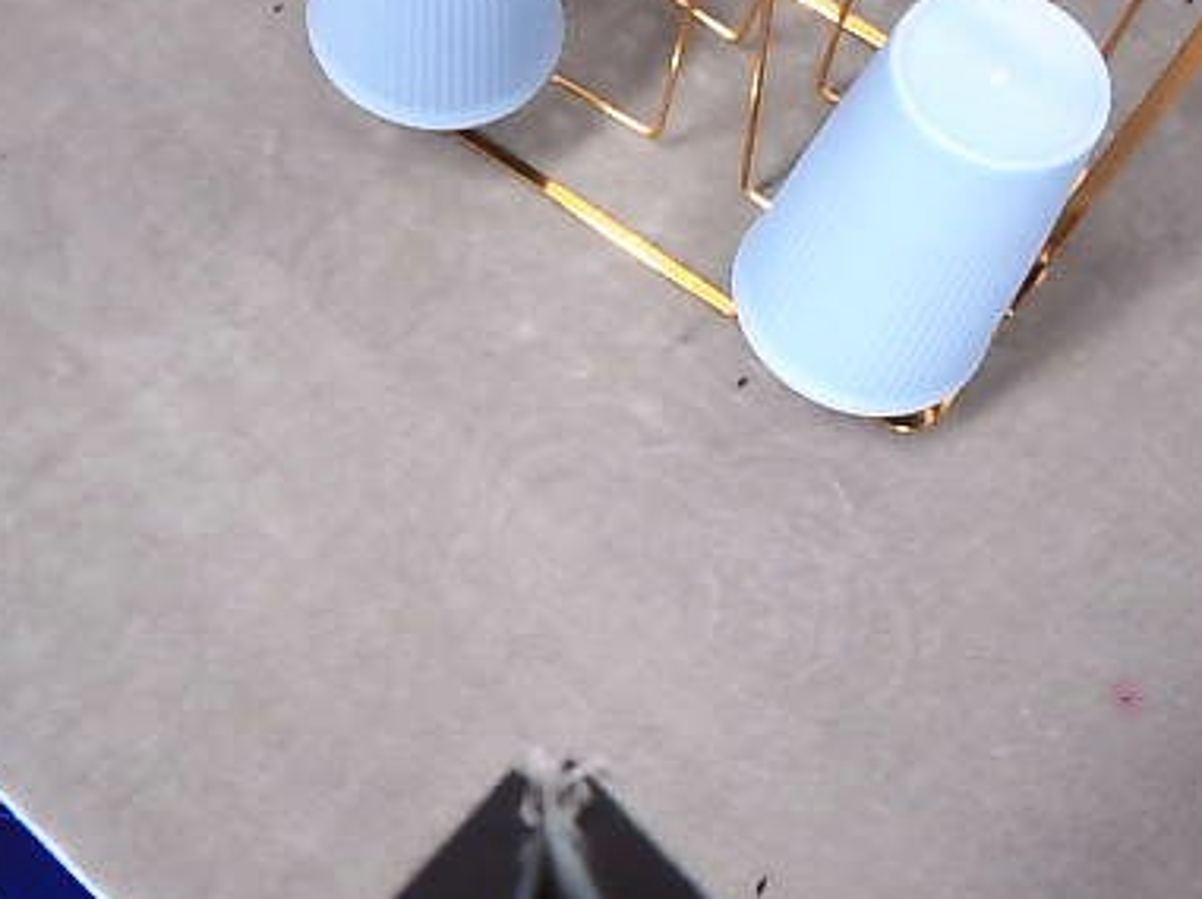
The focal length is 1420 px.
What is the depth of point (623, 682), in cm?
44.3
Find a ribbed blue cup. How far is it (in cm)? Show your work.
Pixel: (884, 266)
Endpoints: (816, 139), (1036, 256)
Apparent span = √((1036 - 816)² + (256 - 139)²) = 249 px
Physical span ≈ 6.4 cm
Distance from the camera = focal length · physical span / apparent span = 1420 · 6.4 / 249 = 36.5 cm
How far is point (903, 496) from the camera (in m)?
0.470
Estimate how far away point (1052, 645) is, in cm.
45.6
